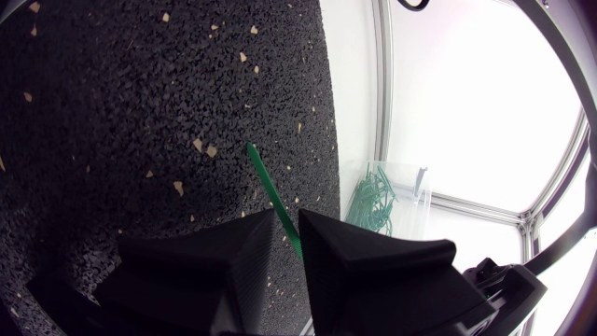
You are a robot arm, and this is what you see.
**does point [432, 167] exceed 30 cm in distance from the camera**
Yes

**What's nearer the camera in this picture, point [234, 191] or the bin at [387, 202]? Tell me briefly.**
Pretty sure it's point [234, 191].

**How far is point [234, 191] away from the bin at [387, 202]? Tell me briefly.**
It's about 39.3 cm.

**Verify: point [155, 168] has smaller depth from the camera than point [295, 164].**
Yes

